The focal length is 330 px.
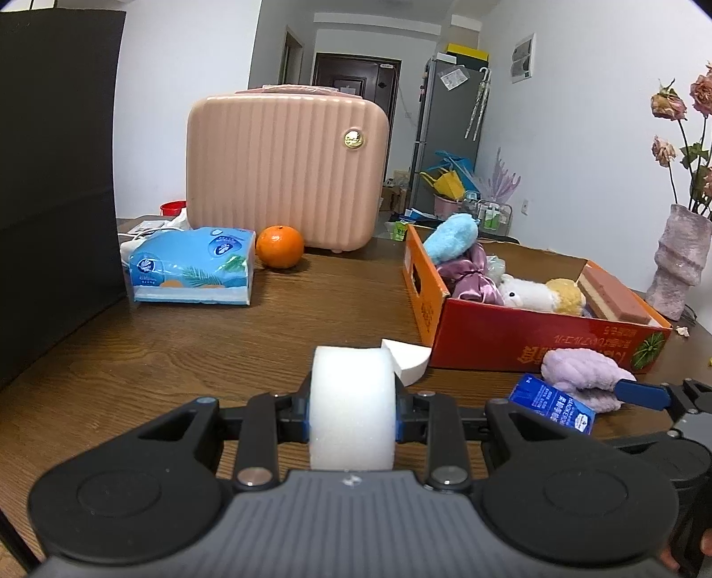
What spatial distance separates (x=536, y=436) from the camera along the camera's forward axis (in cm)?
7.8

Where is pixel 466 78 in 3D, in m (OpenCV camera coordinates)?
(0.991, -1.893, 2.449)

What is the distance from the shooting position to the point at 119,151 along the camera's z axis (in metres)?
2.40

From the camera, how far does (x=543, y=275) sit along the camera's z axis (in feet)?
1.59

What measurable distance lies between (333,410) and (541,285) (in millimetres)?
356

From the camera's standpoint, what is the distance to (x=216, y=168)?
1.462 ft

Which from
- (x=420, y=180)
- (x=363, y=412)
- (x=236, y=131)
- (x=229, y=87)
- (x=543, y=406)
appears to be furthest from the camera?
(x=420, y=180)

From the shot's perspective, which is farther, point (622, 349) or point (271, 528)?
point (622, 349)

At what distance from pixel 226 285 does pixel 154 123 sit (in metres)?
2.96

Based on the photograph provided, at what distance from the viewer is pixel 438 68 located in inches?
96.11

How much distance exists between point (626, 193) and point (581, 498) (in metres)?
1.34

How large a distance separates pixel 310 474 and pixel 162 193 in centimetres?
321.7

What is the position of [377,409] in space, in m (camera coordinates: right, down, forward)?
(0.007, 0.039, 0.104)

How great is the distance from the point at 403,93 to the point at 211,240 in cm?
461.0

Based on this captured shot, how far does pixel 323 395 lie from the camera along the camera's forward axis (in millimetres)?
106

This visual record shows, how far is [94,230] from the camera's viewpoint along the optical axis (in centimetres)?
25.8

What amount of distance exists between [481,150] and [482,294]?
278.8cm

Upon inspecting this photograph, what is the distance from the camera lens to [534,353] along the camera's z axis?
279 millimetres

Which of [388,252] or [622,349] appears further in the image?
[388,252]

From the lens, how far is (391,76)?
3.95m

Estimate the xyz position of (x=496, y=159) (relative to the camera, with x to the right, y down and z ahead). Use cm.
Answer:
(108.3, -100.8, 229.1)

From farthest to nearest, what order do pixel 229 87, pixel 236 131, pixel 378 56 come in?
1. pixel 378 56
2. pixel 229 87
3. pixel 236 131
